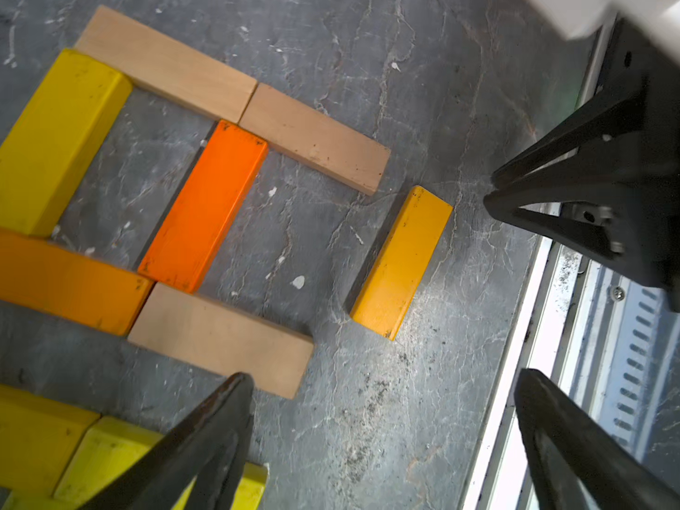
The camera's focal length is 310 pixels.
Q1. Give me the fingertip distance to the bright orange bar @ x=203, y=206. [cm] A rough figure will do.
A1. 14 cm

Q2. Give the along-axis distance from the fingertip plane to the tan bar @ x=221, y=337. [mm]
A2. 60 mm

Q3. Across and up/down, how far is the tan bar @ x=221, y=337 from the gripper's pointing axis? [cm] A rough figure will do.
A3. left by 9 cm, down by 4 cm

